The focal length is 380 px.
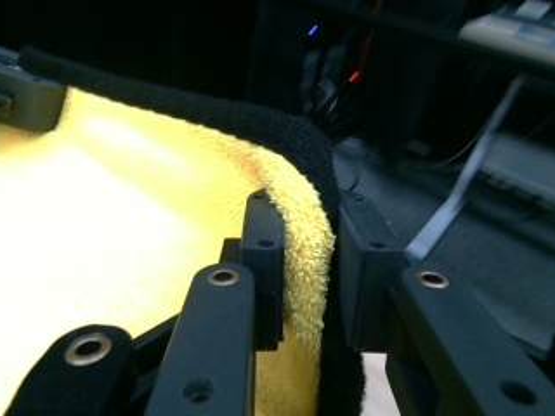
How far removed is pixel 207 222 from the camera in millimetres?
134

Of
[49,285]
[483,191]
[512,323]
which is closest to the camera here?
[49,285]

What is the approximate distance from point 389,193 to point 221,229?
5.079 feet

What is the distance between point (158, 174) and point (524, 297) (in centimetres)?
140.6

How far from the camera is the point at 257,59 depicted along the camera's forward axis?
4.504ft

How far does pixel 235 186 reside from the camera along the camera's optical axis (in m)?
0.125

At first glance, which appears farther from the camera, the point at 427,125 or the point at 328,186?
the point at 427,125

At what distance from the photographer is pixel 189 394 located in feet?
0.151

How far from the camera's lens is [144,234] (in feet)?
0.459

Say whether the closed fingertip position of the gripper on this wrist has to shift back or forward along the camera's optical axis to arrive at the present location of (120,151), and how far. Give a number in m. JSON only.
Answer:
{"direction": "forward", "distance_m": 0.047}

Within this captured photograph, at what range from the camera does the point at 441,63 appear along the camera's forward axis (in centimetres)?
122.2

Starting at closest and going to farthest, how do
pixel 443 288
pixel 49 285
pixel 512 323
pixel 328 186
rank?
pixel 443 288, pixel 328 186, pixel 49 285, pixel 512 323

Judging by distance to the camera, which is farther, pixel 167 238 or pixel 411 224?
pixel 411 224

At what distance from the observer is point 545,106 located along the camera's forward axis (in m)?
1.392

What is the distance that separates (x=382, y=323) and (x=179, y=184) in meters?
0.093

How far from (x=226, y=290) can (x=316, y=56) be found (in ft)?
5.400

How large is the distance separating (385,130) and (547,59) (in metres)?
0.843

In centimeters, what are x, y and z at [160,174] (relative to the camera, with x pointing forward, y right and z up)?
(14.8, -4.6, 1.3)

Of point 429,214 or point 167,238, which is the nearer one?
point 167,238

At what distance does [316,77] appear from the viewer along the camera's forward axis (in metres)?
1.622

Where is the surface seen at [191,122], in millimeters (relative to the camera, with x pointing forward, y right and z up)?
(133, -30, 30)

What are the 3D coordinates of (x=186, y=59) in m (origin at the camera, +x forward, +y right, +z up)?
(1.371, -0.333, 0.542)

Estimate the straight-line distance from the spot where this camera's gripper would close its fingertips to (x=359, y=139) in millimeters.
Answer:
1914

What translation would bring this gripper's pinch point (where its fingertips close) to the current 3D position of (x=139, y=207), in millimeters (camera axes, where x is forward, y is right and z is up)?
(37, -63, 7)

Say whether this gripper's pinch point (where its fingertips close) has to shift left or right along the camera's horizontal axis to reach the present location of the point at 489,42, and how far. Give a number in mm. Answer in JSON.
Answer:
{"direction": "right", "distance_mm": 485}

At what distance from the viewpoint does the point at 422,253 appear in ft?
4.204

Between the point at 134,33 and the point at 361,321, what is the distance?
1.365m
